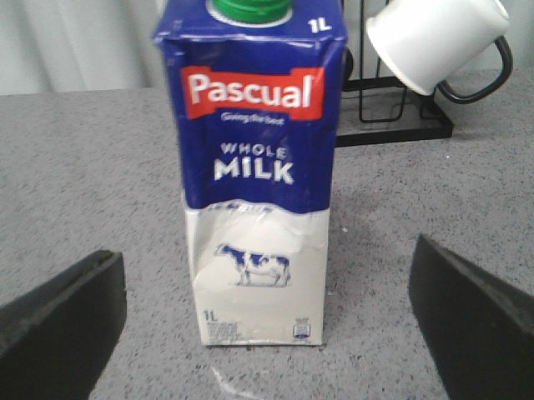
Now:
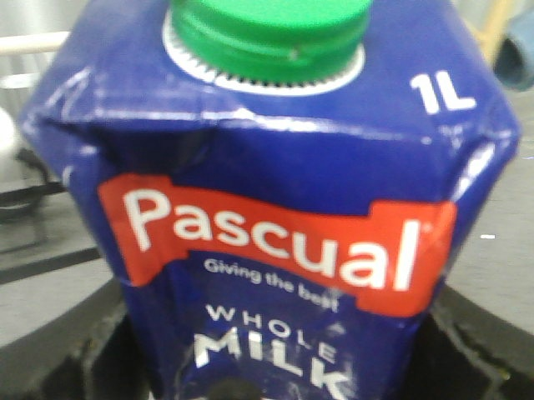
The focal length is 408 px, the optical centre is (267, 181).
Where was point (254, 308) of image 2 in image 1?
moved
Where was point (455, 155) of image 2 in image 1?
moved
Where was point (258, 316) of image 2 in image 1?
moved
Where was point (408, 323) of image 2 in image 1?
on the gripper
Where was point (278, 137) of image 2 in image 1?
moved
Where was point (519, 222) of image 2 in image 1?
out of view
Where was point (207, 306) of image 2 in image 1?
moved
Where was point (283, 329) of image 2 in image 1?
moved
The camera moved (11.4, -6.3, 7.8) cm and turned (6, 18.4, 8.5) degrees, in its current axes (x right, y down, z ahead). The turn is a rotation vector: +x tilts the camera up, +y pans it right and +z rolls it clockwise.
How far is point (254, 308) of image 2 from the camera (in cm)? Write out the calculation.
In image 1: it moved, so can't triangulate
Depth: about 7.3 cm
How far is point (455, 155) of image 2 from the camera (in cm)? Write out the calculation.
In image 1: it moved, so can't triangulate
Depth: about 5.1 cm
